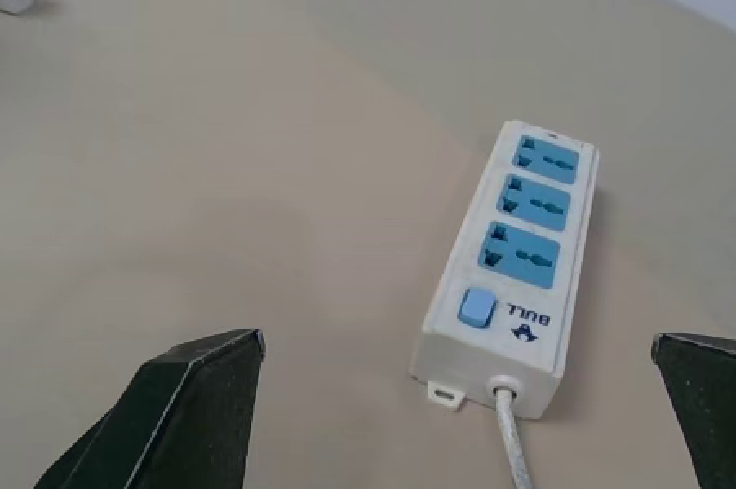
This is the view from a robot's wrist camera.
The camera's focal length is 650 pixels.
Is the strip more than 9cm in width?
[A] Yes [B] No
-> B
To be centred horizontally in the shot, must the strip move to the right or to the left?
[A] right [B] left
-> B
